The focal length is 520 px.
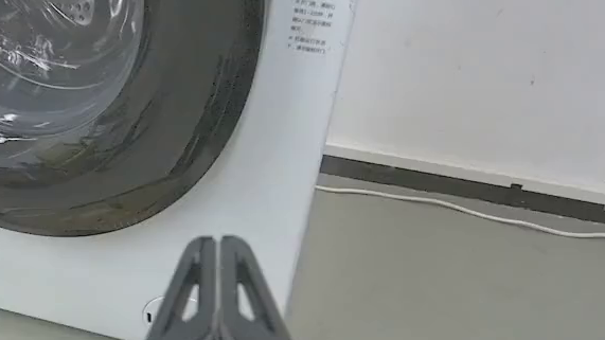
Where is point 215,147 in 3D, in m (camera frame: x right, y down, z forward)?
(-0.068, -0.018, 0.407)

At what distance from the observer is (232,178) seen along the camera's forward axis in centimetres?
47.7

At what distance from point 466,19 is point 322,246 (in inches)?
17.05

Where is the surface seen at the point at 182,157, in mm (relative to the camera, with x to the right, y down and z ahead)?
(-97, -11, 417)

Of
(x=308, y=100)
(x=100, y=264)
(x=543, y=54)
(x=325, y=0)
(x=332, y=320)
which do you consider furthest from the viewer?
(x=543, y=54)

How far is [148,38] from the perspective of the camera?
1.270ft

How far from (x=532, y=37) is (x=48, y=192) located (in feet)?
2.601

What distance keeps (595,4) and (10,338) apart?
0.988m

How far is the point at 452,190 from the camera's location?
3.545 feet

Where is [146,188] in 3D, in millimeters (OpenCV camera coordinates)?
(-134, 14, 436)

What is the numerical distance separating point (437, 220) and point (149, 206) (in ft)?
2.299

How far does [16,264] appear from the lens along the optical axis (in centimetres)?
57.8

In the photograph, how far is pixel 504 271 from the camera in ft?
3.074

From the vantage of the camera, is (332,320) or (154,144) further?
(332,320)

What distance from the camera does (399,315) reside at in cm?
81.0

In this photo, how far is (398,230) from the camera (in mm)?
985

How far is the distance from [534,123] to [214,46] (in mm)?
781

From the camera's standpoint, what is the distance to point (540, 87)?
0.967 meters

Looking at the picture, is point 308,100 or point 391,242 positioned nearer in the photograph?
point 308,100

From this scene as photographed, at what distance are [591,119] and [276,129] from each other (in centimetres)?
74.4

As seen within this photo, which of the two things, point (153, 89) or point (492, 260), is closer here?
point (153, 89)

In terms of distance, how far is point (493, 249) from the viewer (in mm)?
983

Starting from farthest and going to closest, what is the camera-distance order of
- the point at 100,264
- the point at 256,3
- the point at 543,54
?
the point at 543,54 → the point at 100,264 → the point at 256,3
